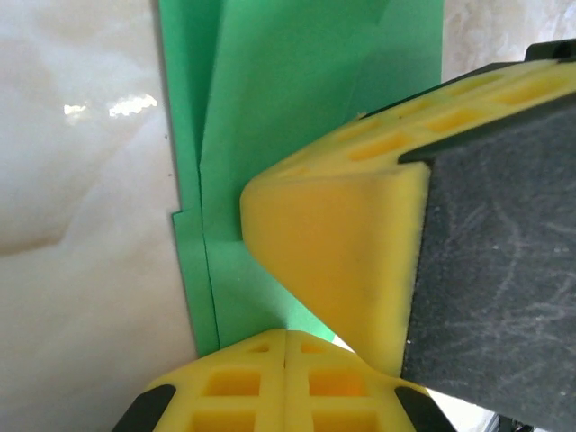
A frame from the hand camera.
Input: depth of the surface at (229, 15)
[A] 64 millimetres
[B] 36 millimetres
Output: [A]
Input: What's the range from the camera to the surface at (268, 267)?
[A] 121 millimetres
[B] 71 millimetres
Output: [B]
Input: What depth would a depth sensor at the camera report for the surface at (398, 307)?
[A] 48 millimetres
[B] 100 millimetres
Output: [A]
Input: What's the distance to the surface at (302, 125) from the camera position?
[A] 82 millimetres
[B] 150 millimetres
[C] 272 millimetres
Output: [A]
